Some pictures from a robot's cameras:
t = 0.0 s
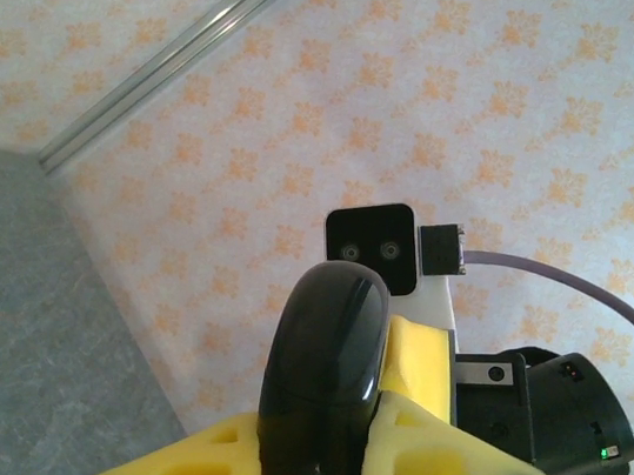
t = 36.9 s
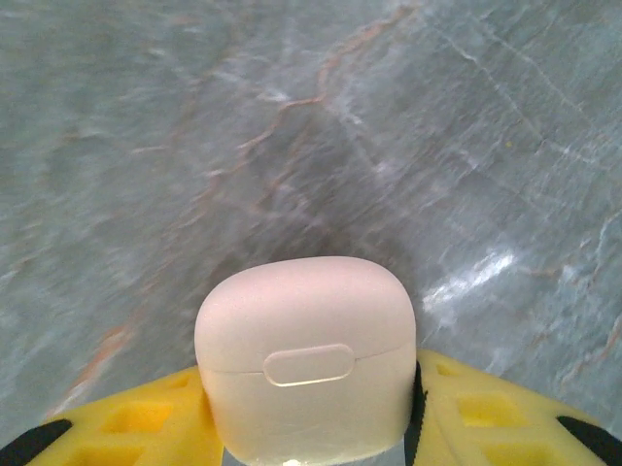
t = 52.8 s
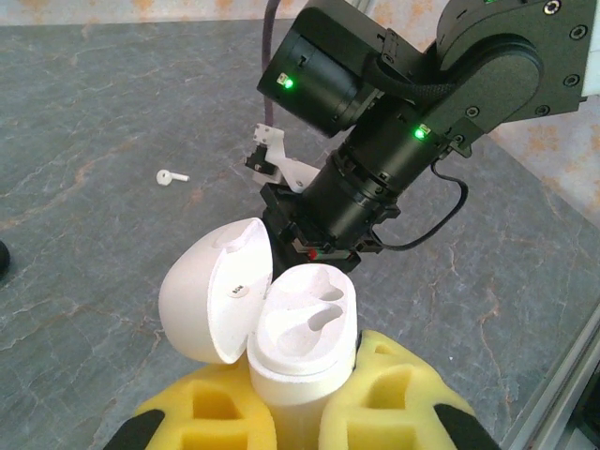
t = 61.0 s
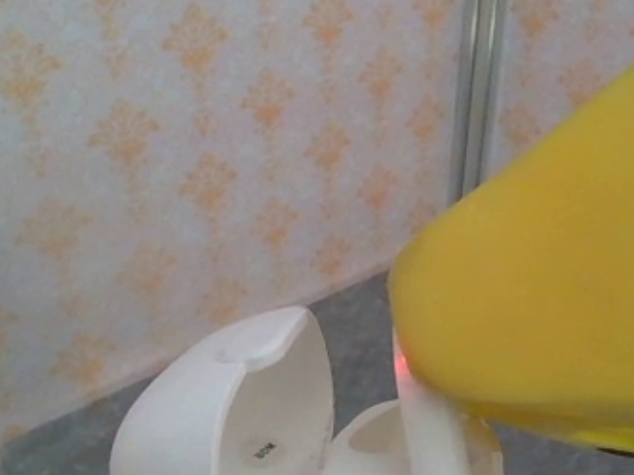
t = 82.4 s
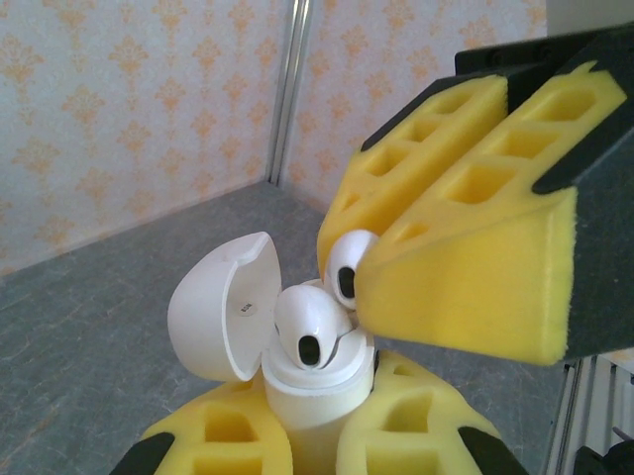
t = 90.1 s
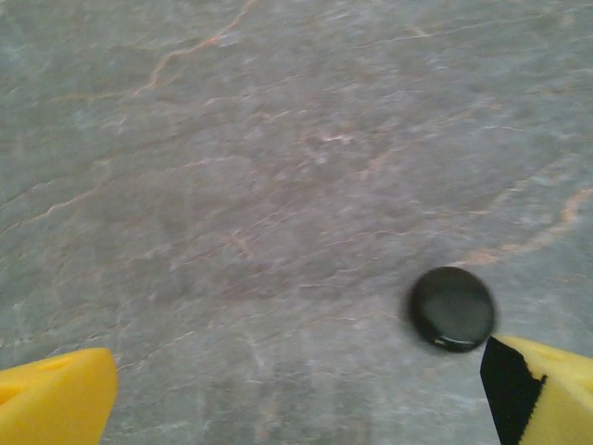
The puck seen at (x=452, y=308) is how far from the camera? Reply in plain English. The depth of the puck seen at (x=452, y=308) is 20.3 centimeters.
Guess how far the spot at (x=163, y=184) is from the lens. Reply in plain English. From where the picture was taken, the spot at (x=163, y=184) is about 25.4 centimeters away.
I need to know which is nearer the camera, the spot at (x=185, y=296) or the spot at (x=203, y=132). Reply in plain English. Comparing how far the spot at (x=185, y=296) and the spot at (x=203, y=132) are from the camera, the nearer is the spot at (x=185, y=296).
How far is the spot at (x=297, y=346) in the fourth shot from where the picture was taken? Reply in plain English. The camera is separated from the spot at (x=297, y=346) in the fourth shot by 8.8 centimeters.
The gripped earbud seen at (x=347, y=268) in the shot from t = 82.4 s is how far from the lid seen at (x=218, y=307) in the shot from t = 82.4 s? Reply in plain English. Taking depth into account, the lid seen at (x=218, y=307) in the shot from t = 82.4 s and the gripped earbud seen at (x=347, y=268) in the shot from t = 82.4 s are 2.4 centimeters apart.
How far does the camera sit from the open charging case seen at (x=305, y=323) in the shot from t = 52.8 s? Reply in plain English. The image puts the open charging case seen at (x=305, y=323) in the shot from t = 52.8 s at a depth of 7.5 centimeters.
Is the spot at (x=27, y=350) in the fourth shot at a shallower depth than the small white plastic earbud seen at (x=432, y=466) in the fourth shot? no
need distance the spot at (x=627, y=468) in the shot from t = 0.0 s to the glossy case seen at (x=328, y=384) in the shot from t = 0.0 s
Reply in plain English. Taking depth into account, the spot at (x=627, y=468) in the shot from t = 0.0 s and the glossy case seen at (x=328, y=384) in the shot from t = 0.0 s are 24.1 centimeters apart.
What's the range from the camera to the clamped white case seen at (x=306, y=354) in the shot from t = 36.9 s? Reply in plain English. Measured from the camera, the clamped white case seen at (x=306, y=354) in the shot from t = 36.9 s is 6.9 centimeters away.
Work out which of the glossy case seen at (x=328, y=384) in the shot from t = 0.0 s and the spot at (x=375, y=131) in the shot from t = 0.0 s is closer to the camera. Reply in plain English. Of the glossy case seen at (x=328, y=384) in the shot from t = 0.0 s and the spot at (x=375, y=131) in the shot from t = 0.0 s, the camera is closer to the glossy case seen at (x=328, y=384) in the shot from t = 0.0 s.
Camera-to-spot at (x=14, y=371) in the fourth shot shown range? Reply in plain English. The spot at (x=14, y=371) in the fourth shot shown has a depth from the camera of 62.5 centimeters.
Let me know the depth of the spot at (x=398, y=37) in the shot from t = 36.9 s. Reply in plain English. The spot at (x=398, y=37) in the shot from t = 36.9 s is at a depth of 9.2 centimeters.
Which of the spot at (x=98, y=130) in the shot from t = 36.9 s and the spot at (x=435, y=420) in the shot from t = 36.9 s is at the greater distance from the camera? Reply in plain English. Between the spot at (x=98, y=130) in the shot from t = 36.9 s and the spot at (x=435, y=420) in the shot from t = 36.9 s, the object deeper in the scene is the spot at (x=98, y=130) in the shot from t = 36.9 s.
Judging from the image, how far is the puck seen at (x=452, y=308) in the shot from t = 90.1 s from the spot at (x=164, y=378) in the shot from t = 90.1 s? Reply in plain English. A straight line from the puck seen at (x=452, y=308) in the shot from t = 90.1 s to the spot at (x=164, y=378) in the shot from t = 90.1 s would be 16.7 centimeters long.
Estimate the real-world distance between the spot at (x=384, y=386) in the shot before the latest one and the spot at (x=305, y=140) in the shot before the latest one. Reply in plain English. The segment joining the spot at (x=384, y=386) in the shot before the latest one and the spot at (x=305, y=140) in the shot before the latest one has a length of 84.4 centimeters.
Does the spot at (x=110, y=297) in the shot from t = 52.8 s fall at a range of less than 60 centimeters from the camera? yes
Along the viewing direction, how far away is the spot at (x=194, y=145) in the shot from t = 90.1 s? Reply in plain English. The range from the camera to the spot at (x=194, y=145) in the shot from t = 90.1 s is 26.8 centimeters.
